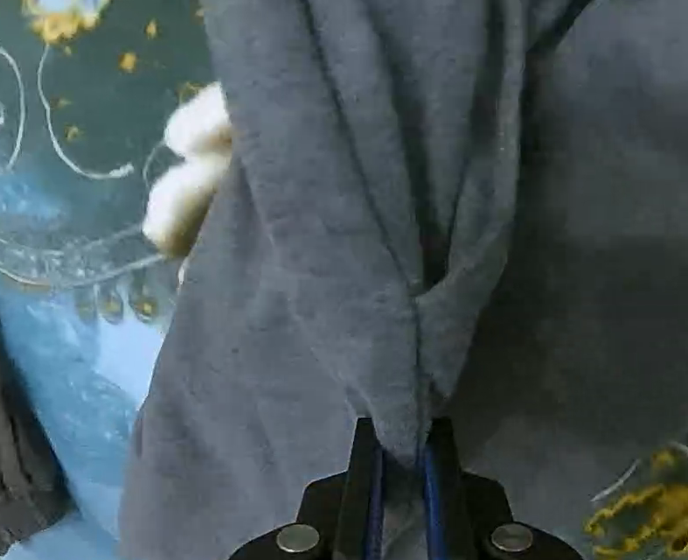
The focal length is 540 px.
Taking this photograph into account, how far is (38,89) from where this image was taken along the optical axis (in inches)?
9.59

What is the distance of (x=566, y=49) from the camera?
0.130 metres

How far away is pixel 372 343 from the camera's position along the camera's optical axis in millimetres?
110

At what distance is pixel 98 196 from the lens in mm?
247

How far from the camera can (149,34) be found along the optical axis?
0.206 metres

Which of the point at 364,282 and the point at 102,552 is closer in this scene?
the point at 364,282

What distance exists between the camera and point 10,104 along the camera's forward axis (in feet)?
0.840

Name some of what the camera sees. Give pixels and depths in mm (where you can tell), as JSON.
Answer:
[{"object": "grey fleece sweatshirt", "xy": [474, 95]}, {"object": "teal floral bedspread", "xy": [37, 43], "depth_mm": 235}]

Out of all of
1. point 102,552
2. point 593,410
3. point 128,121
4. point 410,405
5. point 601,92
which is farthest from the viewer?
point 102,552

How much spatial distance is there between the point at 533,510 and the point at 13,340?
337 mm

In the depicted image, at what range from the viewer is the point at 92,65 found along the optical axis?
224 mm

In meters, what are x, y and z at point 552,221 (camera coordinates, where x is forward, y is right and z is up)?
(0.143, 0.059, 0.017)

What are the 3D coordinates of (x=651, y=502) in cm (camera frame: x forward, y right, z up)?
(18.5, 12.8, -9.5)

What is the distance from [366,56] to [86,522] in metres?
0.421

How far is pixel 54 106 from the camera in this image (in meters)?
0.242

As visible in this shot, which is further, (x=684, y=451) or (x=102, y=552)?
(x=102, y=552)

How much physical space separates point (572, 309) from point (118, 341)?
0.751 feet

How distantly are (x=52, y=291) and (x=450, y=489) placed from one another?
0.913 feet
